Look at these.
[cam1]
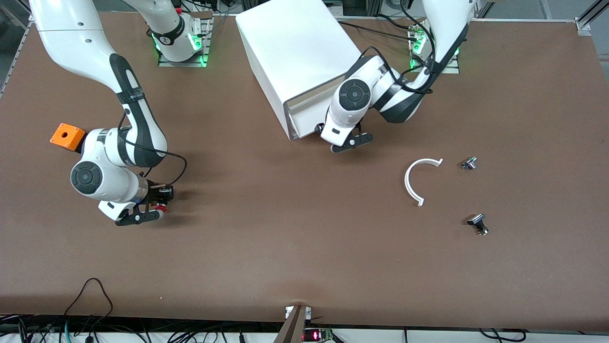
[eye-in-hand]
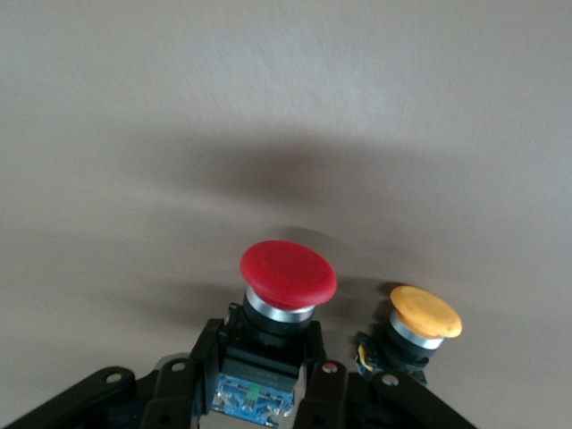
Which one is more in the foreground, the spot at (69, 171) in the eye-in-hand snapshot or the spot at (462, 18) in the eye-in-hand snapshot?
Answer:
the spot at (462, 18) in the eye-in-hand snapshot
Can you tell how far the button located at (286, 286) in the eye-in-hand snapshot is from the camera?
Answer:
131 mm
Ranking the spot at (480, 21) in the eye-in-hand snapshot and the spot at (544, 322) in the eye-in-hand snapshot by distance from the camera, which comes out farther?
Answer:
the spot at (544, 322) in the eye-in-hand snapshot
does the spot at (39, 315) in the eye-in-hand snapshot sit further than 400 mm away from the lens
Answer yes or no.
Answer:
no
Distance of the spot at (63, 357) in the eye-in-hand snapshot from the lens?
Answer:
226 mm
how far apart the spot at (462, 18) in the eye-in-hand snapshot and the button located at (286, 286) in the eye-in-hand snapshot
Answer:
155 mm
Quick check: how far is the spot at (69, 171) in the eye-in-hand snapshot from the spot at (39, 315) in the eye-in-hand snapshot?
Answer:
98 mm
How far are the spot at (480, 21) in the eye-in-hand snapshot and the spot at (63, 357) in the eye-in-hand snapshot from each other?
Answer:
313 mm
